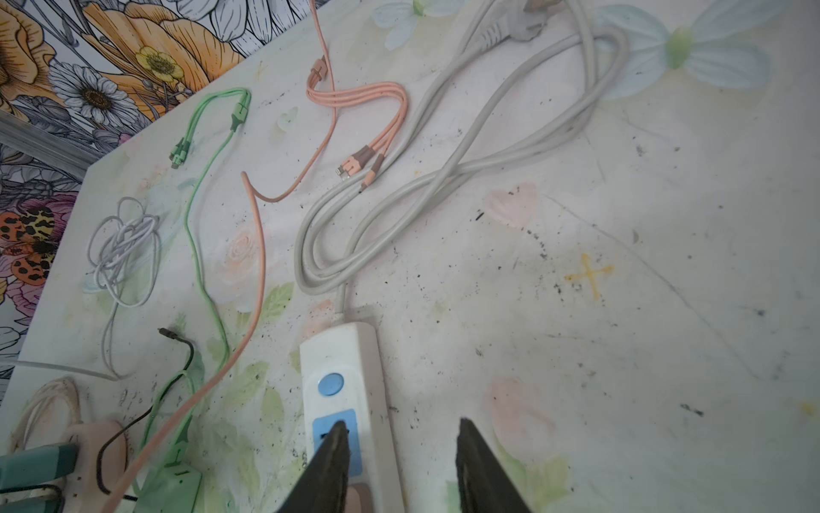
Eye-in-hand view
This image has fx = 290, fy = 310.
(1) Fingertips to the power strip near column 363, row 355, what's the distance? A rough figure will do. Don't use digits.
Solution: four inches
